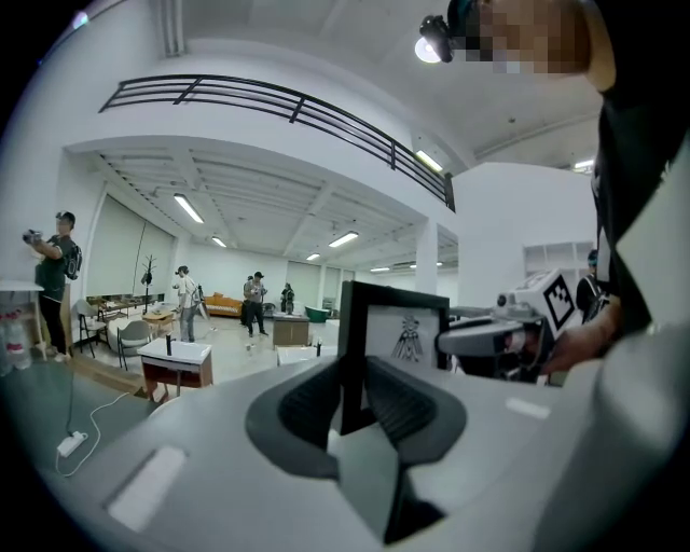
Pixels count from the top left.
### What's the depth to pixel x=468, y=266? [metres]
2.53 m.

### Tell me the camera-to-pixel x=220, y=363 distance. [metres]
2.17 m.

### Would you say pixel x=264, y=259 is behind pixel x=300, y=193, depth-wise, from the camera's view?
Yes.

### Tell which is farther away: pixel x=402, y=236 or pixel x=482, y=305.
Pixel x=402, y=236.

